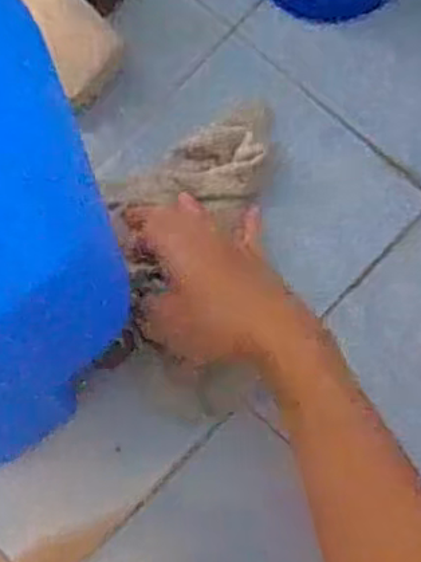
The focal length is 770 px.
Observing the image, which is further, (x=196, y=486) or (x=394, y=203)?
(x=394, y=203)

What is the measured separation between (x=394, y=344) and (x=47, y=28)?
0.334 metres

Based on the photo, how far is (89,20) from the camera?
587 millimetres

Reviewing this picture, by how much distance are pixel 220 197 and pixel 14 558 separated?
29.7 cm

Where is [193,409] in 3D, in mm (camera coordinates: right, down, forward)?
(-12, 91, 532)

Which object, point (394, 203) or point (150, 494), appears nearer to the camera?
point (150, 494)

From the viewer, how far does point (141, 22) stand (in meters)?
0.636

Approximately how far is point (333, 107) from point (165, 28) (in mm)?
143

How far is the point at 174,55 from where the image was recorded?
24.92 inches

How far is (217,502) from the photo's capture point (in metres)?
0.525

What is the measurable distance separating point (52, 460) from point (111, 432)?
4.7 centimetres

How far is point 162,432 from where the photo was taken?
21.01 inches

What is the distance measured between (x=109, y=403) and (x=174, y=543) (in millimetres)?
111

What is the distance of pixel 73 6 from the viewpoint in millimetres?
584

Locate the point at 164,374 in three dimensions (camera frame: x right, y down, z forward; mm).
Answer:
(-33, 66, 533)

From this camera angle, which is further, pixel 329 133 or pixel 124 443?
pixel 329 133

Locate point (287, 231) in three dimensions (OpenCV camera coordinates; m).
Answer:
(0.055, -0.033, 0.590)

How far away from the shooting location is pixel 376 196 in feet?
1.929

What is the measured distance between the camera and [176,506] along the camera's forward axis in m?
0.526

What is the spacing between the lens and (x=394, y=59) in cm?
64.5

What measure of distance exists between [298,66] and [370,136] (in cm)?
7.6
